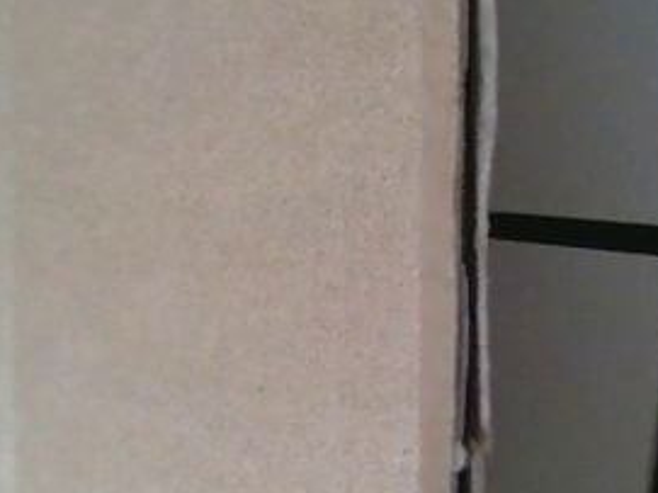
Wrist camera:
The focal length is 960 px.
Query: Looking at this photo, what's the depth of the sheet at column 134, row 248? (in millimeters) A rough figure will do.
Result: 198 mm from the camera.
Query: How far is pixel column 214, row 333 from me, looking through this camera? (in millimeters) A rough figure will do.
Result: I'd say 179 mm.
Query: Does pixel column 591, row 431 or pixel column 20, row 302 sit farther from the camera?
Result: It's pixel column 20, row 302.
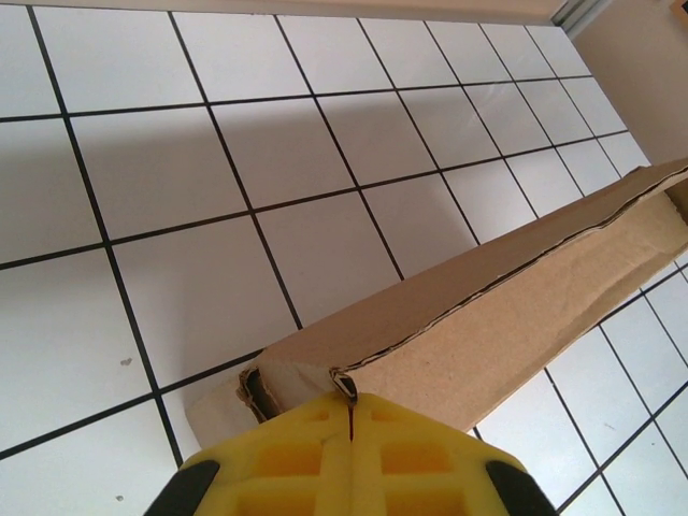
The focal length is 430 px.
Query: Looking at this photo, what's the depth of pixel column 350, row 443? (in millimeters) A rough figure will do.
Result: 69 mm from the camera.
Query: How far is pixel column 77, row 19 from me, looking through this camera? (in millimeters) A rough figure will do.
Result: I'd say 322 mm.
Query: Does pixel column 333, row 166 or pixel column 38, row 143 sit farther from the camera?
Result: It's pixel column 333, row 166.
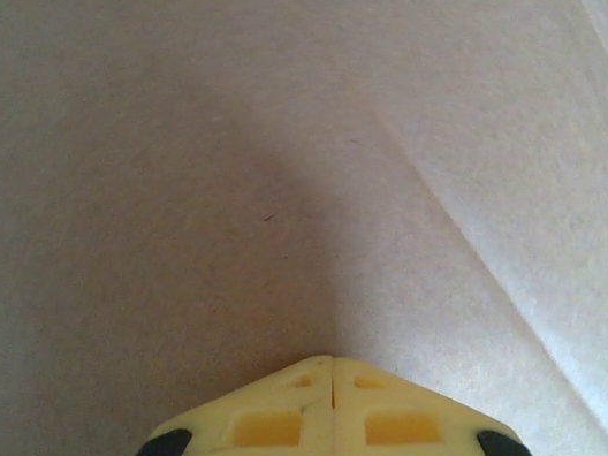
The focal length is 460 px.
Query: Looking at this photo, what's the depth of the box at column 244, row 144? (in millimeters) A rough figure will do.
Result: 83 mm from the camera.
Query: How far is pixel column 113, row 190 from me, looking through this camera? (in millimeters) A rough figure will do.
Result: I'd say 80 mm.
